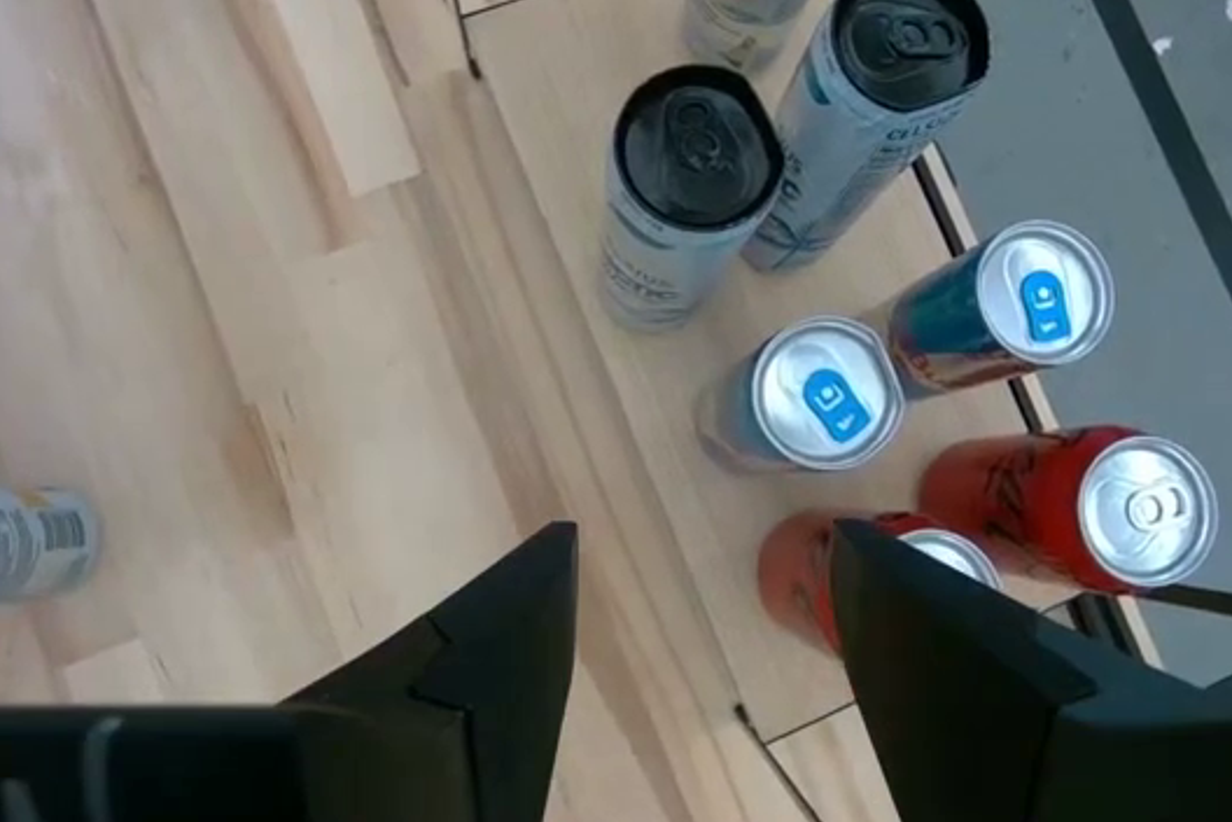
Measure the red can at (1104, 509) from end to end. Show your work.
Actual size ≈ 12.5 cm
Endpoints: (920, 509), (1216, 509)
Size in the image = 1216 - 920 = 296 px
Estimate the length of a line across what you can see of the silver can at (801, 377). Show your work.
Actual size ≈ 5.0 cm
Endpoints: (801, 323), (801, 468)
Size in the image = 468 - 323 = 145 px
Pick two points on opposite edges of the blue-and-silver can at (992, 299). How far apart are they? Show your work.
Actual size ≈ 4.8 cm
Endpoints: (969, 252), (1028, 371)
Size in the image = √((1028 - 969)² + (371 - 252)²) = 133 px
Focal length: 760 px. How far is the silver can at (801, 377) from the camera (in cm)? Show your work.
Depth = focal length · actual size / size in the image = 760 · 5.0 / 145 = 26.2 cm
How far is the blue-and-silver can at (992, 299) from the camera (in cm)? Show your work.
Depth = focal length · actual size / size in the image = 760 · 4.8 / 133 = 27.4 cm
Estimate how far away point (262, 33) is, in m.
0.43
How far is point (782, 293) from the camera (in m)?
0.40
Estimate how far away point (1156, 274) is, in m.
1.37
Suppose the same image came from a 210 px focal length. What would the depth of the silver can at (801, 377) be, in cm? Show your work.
Depth = focal length · actual size / size in the image = 210 · 5.0 / 145 = 7.2 cm
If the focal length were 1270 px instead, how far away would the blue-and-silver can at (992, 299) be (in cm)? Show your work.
Depth = focal length · actual size / size in the image = 1270 · 4.8 / 133 = 45.8 cm
